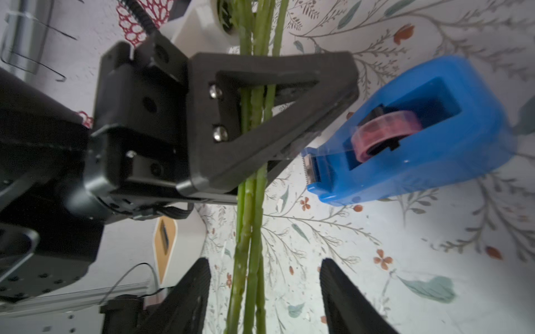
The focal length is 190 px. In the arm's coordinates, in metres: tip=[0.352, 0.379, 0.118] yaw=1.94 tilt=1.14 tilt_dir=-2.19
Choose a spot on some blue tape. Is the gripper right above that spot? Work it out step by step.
Blue tape: pixel (433, 162)
Going straight down, the gripper lands at: (266, 270)
Error right in the picture ≈ 0.069 m
Error up in the picture ≈ 0.048 m
Picture right, in the arm's axes = (cos(yaw), sin(yaw)) = (cos(1.94), sin(1.94)) = (-0.361, 0.933)
Picture up, in the arm's axes = (-sin(yaw), cos(yaw)) = (-0.933, -0.361)
Move = error right × picture right + error up × picture up = 0.069 × (-0.361, 0.933) + 0.048 × (-0.933, -0.361) = (-0.070, 0.047) m
Goal = tip + move = (0.352, 0.379) + (-0.070, 0.047) = (0.282, 0.426) m
Length of the move = √((-0.070)² + 0.047²) = 0.084 m
Lined up (within 0.02 m)? 0.084 ≥ 0.02, so no
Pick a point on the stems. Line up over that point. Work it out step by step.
Stems: pixel (248, 231)
Going straight down, the gripper lands at: (266, 270)
Error right in the picture ≈ 0.000 m
Error up in the picture ≈ 0.016 m
Picture right, in the arm's axes = (cos(yaw), sin(yaw)) = (cos(1.94), sin(1.94)) = (-0.361, 0.933)
Picture up, in the arm's axes = (-sin(yaw), cos(yaw)) = (-0.933, -0.361)
Move = error right × picture right + error up × picture up = 0.000 × (-0.361, 0.933) + 0.016 × (-0.933, -0.361) = (-0.015, -0.006) m
Goal = tip + move = (0.352, 0.379) + (-0.015, -0.006) = (0.337, 0.373) m
Length of the move = √((-0.015)² + (-0.006)²) = 0.016 m
Lined up already (within 0.02 m)? 0.016 < 0.02, so yes
